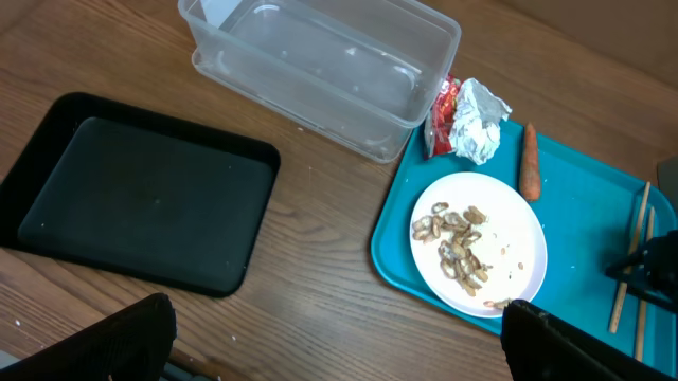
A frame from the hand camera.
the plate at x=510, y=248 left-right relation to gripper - right
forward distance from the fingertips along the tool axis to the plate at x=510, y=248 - 11.9 inches
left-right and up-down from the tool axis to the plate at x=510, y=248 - right by 8.8 inches, then down by 7.6 inches
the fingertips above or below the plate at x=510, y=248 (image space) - below
